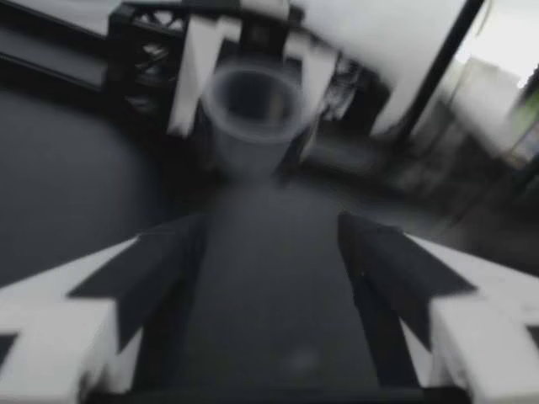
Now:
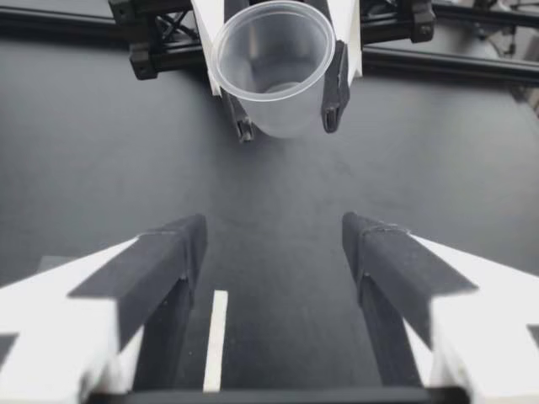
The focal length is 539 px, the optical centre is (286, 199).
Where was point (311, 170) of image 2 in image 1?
[248, 245]
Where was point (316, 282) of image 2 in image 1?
[241, 351]
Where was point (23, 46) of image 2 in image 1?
out of view
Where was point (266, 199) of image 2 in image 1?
[203, 265]
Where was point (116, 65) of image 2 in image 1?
[73, 117]
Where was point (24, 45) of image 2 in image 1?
out of view
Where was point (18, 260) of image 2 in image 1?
out of view
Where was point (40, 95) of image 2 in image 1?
out of view
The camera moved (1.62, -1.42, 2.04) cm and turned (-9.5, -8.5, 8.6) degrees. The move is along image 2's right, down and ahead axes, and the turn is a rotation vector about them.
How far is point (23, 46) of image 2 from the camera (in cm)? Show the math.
Match in image 1: out of view, so can't triangulate
Estimated depth: about 54.0 cm
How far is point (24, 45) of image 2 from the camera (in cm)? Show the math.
Match in image 1: out of view, so can't triangulate
Estimated depth: about 54.3 cm
